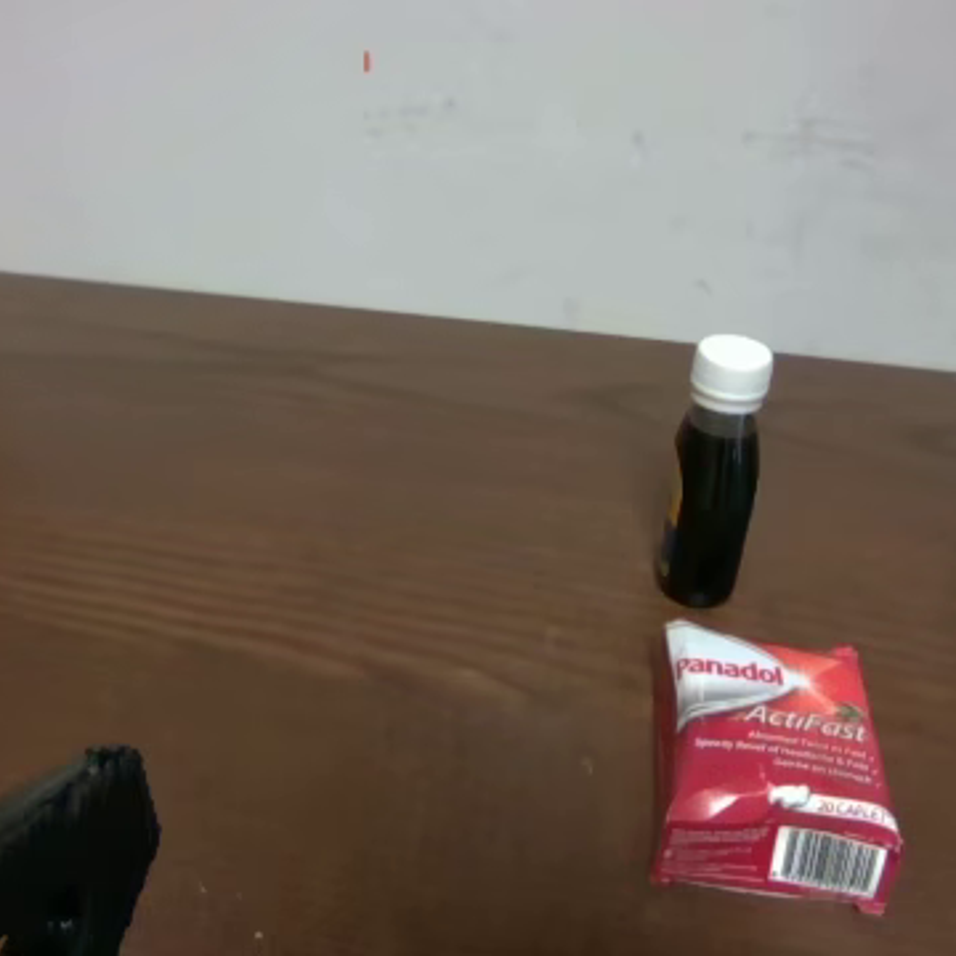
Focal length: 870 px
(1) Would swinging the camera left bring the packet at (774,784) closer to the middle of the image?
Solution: No
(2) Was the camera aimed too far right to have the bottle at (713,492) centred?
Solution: No
